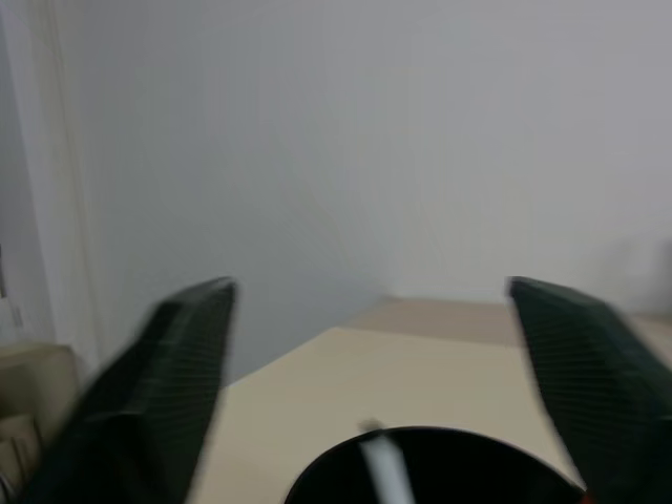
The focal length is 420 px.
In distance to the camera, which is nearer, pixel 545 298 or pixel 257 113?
pixel 545 298

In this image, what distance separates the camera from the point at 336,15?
29.38 inches

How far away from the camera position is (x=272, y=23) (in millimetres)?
787

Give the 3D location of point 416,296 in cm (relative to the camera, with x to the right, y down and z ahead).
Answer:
(14.8, 7.4, 75.2)

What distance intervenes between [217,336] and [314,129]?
74.4cm

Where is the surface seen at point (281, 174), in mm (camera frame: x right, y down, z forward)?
(-106, -163, 826)

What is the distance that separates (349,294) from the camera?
80.4cm

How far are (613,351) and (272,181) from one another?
80.9 cm

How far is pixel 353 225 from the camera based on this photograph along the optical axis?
0.781 meters

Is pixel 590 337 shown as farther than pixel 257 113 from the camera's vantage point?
No

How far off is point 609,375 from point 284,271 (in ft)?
2.648

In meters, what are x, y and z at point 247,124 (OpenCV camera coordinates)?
(-0.180, -0.271, 0.843)

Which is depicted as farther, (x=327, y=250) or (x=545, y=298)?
(x=327, y=250)

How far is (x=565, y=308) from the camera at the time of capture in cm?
7.7

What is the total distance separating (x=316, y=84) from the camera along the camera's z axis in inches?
30.44

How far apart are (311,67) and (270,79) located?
0.089 meters

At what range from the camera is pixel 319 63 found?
2.513 feet

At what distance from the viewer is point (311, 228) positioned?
0.817 meters

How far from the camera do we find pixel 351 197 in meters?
0.775

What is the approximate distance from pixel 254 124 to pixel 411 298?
46.6 centimetres
